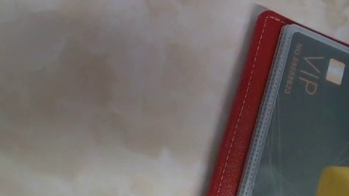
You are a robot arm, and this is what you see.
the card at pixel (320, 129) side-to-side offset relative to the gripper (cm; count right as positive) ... 8.7
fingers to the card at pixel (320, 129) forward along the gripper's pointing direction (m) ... 0.068
